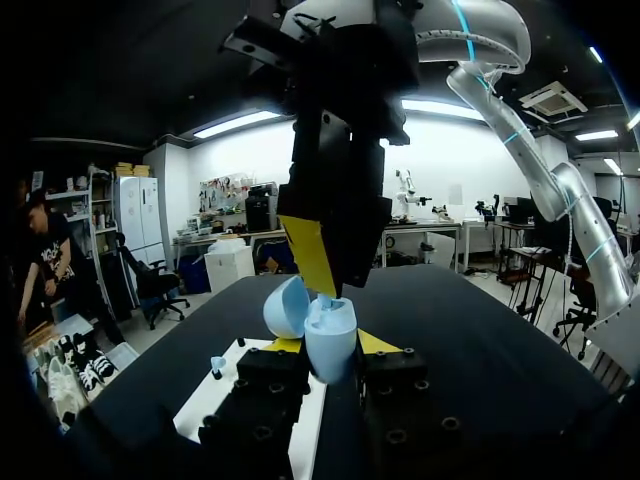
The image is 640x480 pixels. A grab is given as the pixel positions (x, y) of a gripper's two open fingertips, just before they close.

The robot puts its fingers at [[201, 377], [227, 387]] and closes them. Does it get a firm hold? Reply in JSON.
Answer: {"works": false, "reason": "slips"}

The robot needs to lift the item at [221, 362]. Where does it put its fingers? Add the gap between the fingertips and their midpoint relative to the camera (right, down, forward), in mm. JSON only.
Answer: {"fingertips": [[207, 375], [235, 371]], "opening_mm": 40, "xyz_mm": [-144, 155, 207]}

